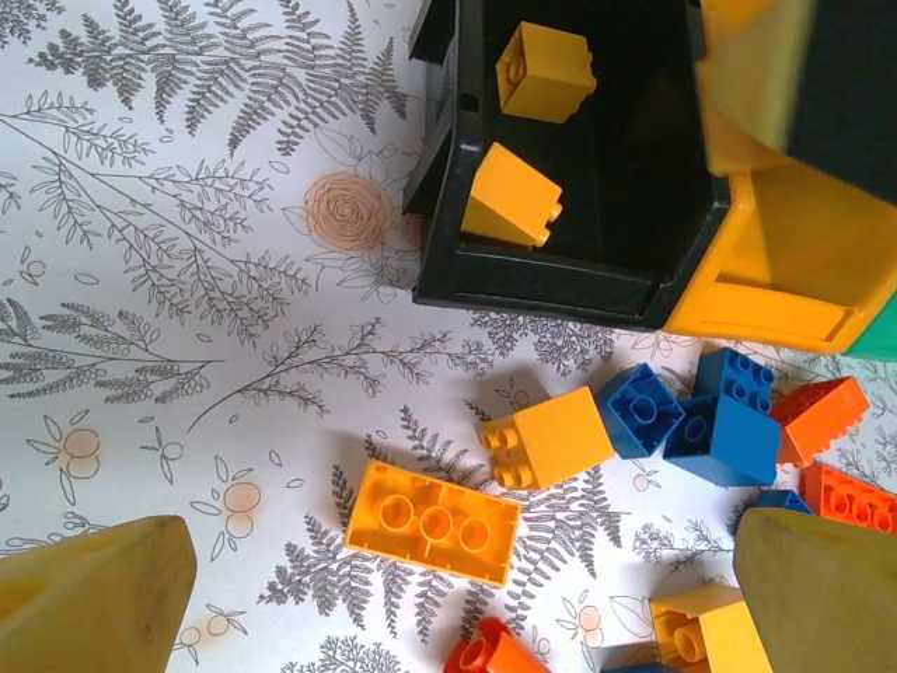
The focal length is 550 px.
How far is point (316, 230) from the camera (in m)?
0.241
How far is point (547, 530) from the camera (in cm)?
24.1
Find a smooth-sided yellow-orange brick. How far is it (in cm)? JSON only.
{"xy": [552, 440], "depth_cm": 21.9}
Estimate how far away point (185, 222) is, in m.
0.223
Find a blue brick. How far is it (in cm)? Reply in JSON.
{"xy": [639, 412], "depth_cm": 25.5}
